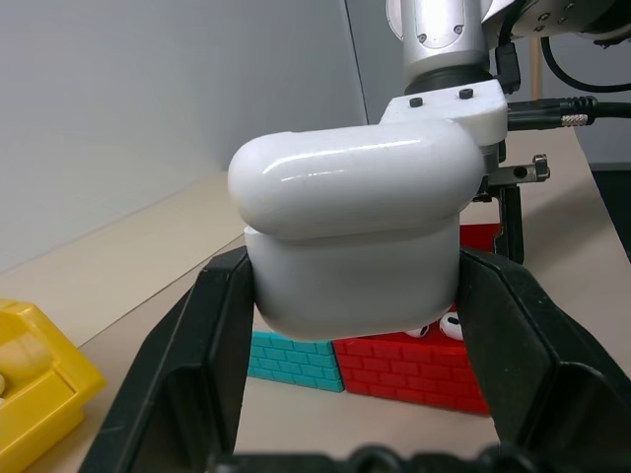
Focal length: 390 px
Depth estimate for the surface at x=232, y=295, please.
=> 7.6 centimetres
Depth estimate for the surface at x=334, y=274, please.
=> 8.6 centimetres
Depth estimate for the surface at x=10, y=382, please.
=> 25.0 centimetres
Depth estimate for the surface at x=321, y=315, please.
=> 9.1 centimetres
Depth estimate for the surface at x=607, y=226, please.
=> 29.5 centimetres
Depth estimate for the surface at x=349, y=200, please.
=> 7.4 centimetres
